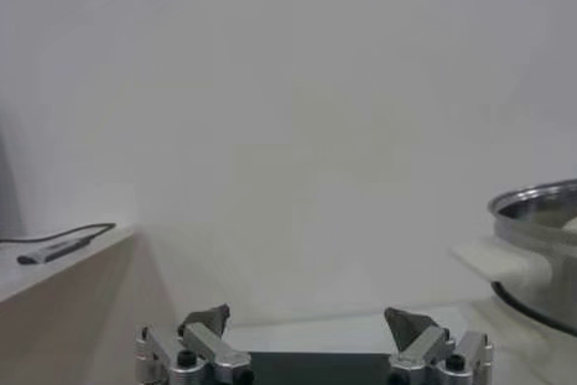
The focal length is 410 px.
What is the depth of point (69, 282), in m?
0.726
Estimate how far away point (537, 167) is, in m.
0.638
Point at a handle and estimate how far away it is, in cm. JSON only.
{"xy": [513, 268], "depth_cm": 30.3}
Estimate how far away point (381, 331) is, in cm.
62.0
